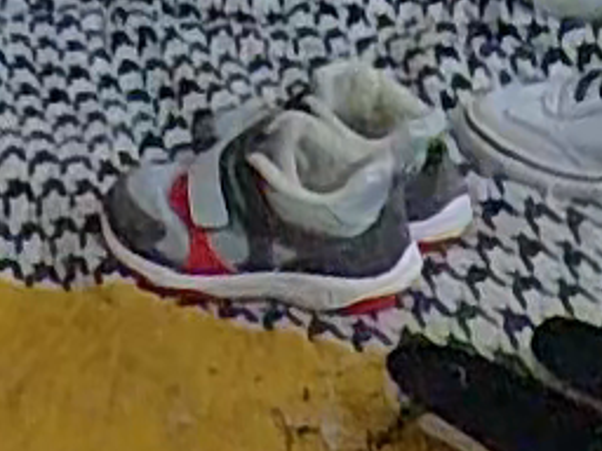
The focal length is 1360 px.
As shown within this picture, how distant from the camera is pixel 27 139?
0.808 meters

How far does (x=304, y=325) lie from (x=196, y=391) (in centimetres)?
8.0

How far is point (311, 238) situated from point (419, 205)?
73mm

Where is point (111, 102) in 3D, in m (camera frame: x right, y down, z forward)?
(-0.119, -0.078, 0.863)

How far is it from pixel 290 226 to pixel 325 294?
37 millimetres

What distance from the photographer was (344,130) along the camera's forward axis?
66.5 cm

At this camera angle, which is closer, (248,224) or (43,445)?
(43,445)

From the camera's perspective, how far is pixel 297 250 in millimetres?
623

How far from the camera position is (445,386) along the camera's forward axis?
52.6 centimetres

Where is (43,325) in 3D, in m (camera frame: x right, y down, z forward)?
(-0.116, 0.045, 0.619)

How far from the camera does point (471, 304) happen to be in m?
0.636

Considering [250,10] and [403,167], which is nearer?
[403,167]

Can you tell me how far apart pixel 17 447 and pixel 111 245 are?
0.450 feet

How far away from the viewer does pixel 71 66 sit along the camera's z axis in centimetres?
92.2

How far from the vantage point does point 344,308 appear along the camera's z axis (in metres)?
0.630

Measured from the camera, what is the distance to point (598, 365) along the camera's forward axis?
1.825ft

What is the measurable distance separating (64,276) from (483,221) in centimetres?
21.3

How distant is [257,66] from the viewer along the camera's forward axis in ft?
2.998

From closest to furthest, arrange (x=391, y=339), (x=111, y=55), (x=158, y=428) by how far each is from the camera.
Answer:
(x=158, y=428) → (x=391, y=339) → (x=111, y=55)

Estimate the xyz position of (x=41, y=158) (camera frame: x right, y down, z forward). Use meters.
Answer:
(-0.148, -0.038, 0.781)

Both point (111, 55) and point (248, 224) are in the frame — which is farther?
point (111, 55)

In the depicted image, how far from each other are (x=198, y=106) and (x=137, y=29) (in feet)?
0.415

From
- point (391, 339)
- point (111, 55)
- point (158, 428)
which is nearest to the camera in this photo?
point (158, 428)
